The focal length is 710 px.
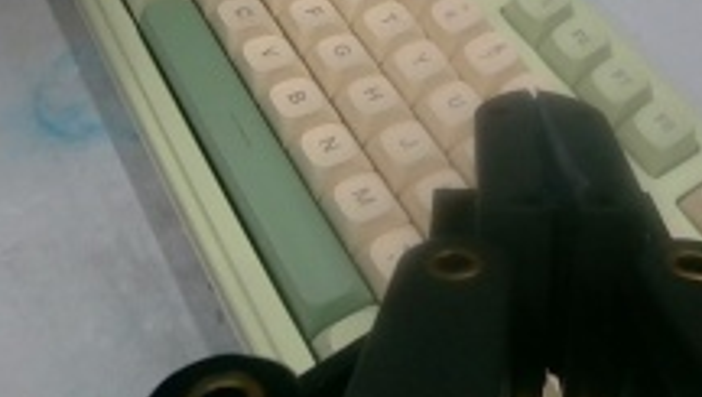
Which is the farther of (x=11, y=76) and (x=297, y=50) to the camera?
(x=11, y=76)

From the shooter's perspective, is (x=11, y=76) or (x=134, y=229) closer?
(x=134, y=229)

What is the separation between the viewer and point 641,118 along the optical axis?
7.45 inches

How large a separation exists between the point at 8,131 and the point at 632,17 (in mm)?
223

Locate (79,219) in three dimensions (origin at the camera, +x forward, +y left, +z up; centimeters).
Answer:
(21.7, 7.5, -0.5)

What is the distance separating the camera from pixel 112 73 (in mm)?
229

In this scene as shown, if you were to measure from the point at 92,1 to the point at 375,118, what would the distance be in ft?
0.342

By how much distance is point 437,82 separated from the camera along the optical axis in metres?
0.206

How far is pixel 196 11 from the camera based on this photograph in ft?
0.745

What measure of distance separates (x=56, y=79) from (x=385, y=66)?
0.356 feet

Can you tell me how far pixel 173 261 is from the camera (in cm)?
21.0

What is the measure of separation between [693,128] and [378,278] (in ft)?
0.325

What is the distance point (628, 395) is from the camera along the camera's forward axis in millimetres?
76

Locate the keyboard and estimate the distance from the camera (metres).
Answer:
(326, 17), 0.219 metres

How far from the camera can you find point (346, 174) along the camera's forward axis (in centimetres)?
19.2

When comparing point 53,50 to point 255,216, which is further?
point 53,50

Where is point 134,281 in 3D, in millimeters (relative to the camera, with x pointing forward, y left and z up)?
(207, 57, -22)

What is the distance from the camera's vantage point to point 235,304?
182mm
